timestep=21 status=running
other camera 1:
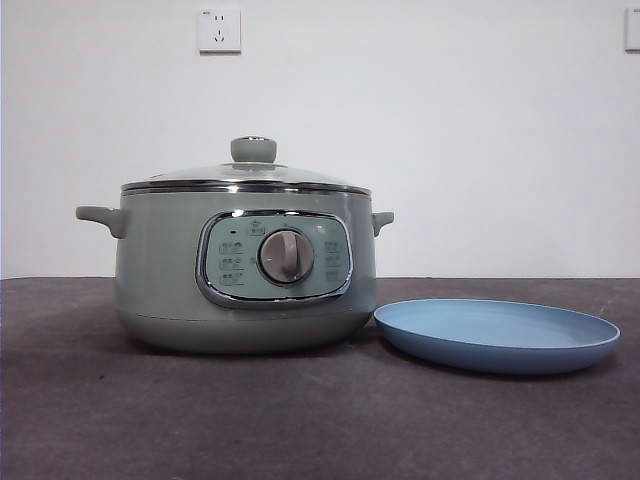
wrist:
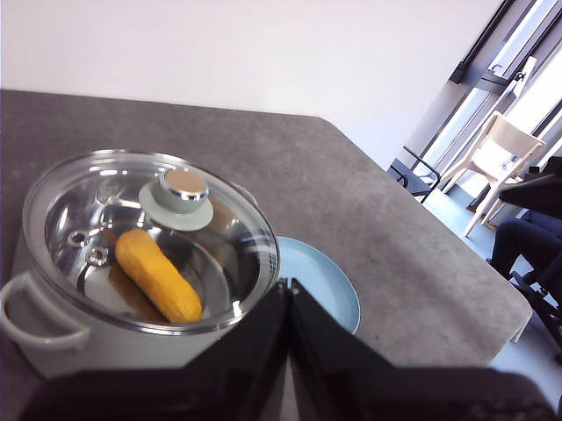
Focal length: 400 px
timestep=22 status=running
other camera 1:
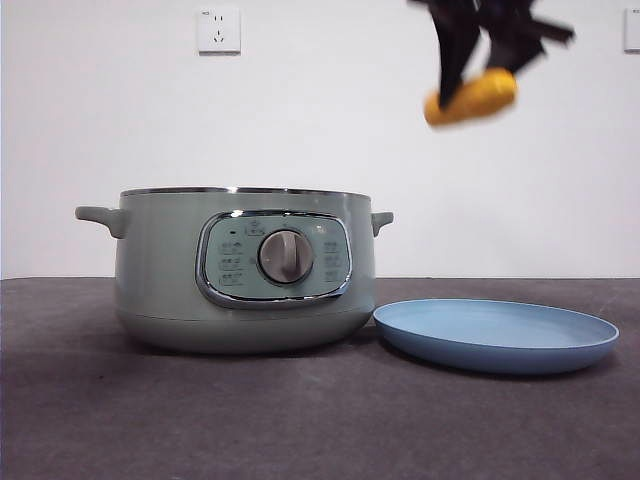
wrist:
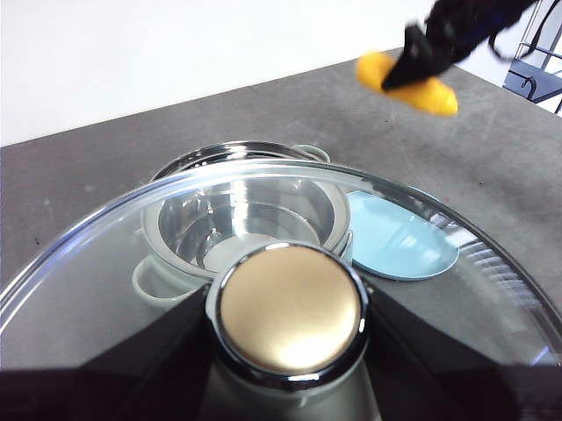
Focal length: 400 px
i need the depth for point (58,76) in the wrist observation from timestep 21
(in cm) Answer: 71.8 centimetres
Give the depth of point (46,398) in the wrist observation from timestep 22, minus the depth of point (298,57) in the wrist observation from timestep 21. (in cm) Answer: -97.1 centimetres
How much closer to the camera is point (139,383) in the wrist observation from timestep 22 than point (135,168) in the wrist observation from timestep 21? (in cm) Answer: 37.2 centimetres
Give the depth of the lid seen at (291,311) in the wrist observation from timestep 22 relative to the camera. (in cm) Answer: 9.8 centimetres
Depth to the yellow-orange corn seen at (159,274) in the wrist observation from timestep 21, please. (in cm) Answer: 40.1 centimetres
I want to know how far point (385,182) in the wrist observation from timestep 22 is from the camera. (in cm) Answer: 21.1 centimetres
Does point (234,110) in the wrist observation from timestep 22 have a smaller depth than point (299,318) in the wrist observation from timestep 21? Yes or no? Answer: No
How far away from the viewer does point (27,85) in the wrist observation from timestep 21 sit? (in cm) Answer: 69.8 centimetres
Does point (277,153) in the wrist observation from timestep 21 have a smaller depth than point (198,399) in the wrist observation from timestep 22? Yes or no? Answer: No
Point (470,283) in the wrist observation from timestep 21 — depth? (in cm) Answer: 84.9 centimetres
